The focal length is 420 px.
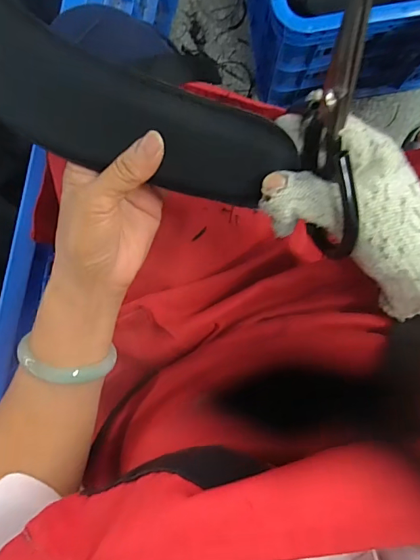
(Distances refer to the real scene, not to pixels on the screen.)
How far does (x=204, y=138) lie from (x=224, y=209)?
0.420ft

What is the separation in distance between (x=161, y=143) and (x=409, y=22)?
0.453 metres

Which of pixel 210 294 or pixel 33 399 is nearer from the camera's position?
pixel 33 399

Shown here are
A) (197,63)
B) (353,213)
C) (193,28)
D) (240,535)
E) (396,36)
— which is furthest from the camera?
(193,28)

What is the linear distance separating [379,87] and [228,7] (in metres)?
0.320

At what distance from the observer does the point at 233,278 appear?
370 millimetres

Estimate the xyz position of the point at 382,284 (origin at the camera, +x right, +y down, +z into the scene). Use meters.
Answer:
(0.125, 0.003, 0.303)

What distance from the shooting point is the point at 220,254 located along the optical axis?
37.2 centimetres

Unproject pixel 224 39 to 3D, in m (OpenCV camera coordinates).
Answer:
(0.028, -0.456, 0.778)

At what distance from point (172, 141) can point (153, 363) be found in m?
0.190

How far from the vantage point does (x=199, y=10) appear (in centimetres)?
77.3

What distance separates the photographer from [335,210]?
0.831 feet

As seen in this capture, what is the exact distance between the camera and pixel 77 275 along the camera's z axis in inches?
10.83

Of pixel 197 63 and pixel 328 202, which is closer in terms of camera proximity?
pixel 328 202

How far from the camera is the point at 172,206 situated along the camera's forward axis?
33.7 centimetres

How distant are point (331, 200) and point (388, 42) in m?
0.463

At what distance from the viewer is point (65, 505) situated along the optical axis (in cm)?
22.8

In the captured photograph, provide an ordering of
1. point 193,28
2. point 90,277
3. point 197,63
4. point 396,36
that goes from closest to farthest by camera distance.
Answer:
point 90,277 → point 197,63 → point 396,36 → point 193,28

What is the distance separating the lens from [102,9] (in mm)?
331

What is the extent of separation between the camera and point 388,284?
298 mm

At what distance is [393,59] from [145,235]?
571mm

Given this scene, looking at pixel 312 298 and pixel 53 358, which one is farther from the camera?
pixel 312 298

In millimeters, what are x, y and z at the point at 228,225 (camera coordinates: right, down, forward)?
(17, -51, 384)
